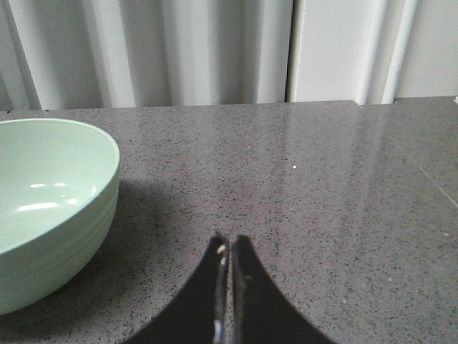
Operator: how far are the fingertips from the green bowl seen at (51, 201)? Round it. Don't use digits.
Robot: thirty-one centimetres
